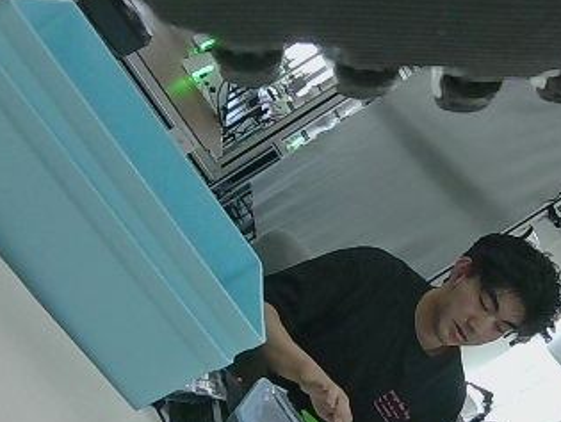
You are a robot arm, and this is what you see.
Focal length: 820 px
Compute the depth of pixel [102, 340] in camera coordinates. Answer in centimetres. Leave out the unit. 66.8
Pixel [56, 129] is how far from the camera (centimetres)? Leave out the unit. 63.0
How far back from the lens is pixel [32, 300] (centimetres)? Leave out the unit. 64.5
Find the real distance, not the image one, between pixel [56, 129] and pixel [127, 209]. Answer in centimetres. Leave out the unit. 7.6
